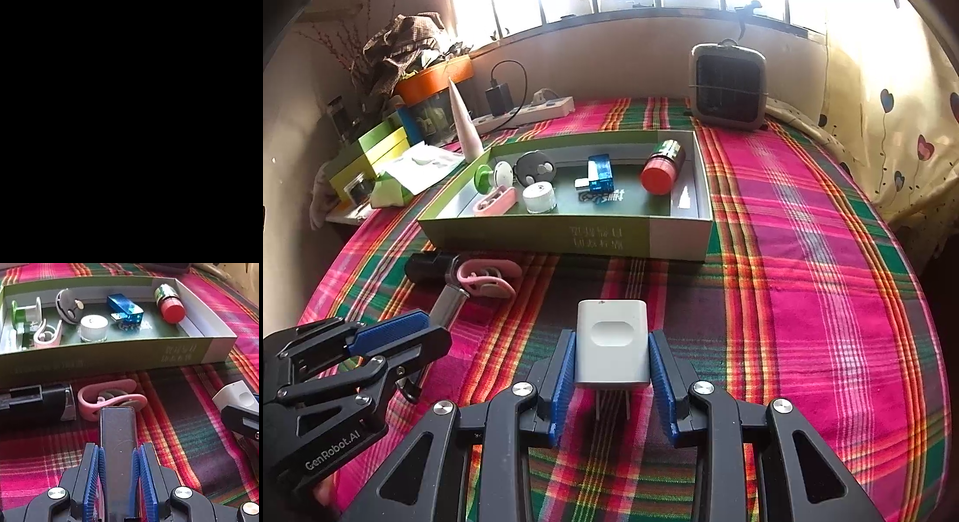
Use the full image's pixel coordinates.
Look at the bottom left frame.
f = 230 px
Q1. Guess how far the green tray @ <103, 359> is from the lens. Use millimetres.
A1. 179 mm

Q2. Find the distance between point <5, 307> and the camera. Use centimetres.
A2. 23.4 cm

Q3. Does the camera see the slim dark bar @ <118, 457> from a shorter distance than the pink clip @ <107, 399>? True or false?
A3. true

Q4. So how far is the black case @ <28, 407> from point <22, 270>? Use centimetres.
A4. 36.1 cm

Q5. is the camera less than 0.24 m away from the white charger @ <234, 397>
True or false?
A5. true

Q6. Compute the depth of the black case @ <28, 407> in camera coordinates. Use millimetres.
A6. 137 mm

